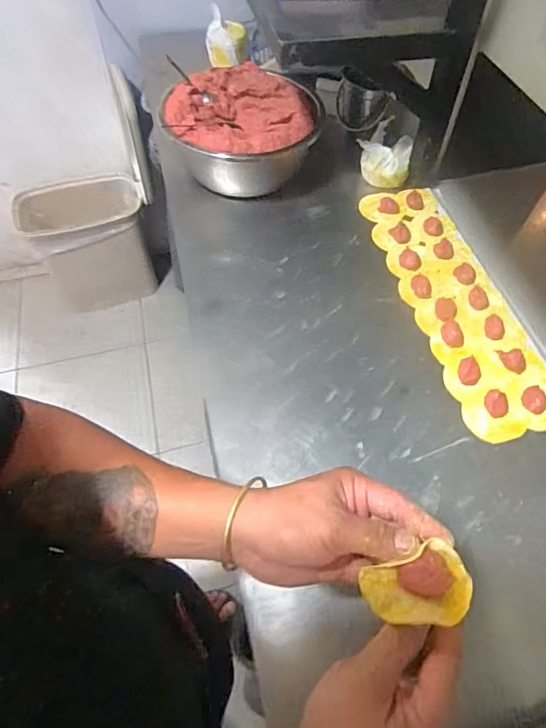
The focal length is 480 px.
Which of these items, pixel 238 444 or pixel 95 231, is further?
pixel 95 231

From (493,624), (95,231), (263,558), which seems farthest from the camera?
(95,231)

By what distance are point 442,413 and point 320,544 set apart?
36.3 centimetres

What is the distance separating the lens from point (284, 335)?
0.708m

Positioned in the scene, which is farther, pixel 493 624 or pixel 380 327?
pixel 380 327

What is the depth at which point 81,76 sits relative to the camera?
47.46 inches

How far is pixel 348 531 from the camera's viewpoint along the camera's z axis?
13.67 inches

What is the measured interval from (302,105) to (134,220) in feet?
2.325

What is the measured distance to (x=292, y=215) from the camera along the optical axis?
820 mm

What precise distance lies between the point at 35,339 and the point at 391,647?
1583mm

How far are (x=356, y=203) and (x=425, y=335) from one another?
302 mm

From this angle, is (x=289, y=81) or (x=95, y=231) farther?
(x=95, y=231)

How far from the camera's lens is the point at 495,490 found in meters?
0.597

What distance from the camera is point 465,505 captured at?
1.933 feet

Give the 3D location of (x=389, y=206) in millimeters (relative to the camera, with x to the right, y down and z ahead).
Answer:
(216, -290, 826)

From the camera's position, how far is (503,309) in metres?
0.722

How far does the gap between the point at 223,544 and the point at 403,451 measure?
0.321m

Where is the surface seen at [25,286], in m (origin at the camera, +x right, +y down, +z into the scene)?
(-0.837, -0.280, 1.708)

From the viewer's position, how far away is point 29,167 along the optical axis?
4.726 ft

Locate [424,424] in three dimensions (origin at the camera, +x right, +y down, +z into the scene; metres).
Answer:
(0.206, 0.078, 0.639)

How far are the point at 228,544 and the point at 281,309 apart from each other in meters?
0.421

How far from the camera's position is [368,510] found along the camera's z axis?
1.228ft

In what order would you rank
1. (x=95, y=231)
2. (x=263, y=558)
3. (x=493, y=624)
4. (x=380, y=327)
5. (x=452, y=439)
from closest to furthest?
(x=263, y=558) → (x=493, y=624) → (x=452, y=439) → (x=380, y=327) → (x=95, y=231)
